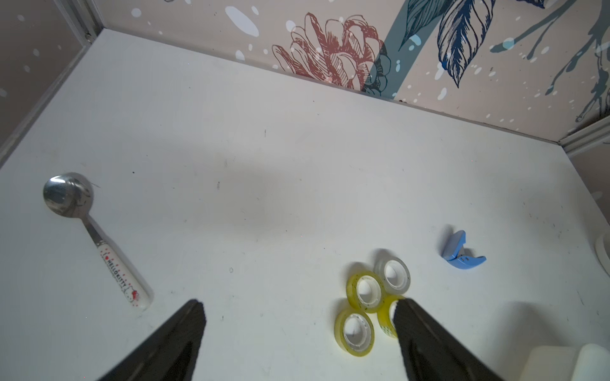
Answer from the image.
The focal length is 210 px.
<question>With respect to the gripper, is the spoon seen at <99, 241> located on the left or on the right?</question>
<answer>left</answer>
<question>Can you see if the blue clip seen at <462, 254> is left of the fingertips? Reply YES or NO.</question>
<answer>NO</answer>
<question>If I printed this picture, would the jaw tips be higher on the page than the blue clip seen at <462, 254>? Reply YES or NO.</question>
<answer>NO</answer>
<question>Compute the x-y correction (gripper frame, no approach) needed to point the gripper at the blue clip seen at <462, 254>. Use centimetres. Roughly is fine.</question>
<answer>right by 26 centimetres, down by 16 centimetres</answer>
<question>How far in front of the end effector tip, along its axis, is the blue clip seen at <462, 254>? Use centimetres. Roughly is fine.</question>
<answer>around 20 centimetres</answer>
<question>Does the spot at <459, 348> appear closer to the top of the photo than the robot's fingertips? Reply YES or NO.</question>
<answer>NO</answer>
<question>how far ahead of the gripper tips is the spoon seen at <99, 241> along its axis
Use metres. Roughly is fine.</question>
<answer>around 0.13 metres</answer>
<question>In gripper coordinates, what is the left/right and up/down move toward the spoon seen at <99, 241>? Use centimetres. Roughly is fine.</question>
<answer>left by 23 centimetres, down by 7 centimetres</answer>
